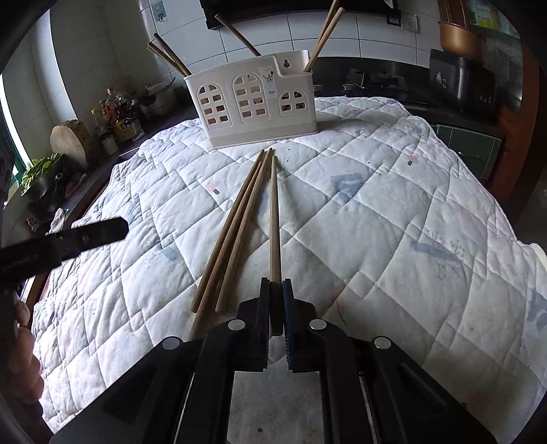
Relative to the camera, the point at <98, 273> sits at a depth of 19.7 centimeters.
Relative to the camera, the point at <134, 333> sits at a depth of 14.1 centimeters.
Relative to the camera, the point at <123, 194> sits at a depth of 31.7 centimeters.
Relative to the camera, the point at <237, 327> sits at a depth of 7.7 centimeters.
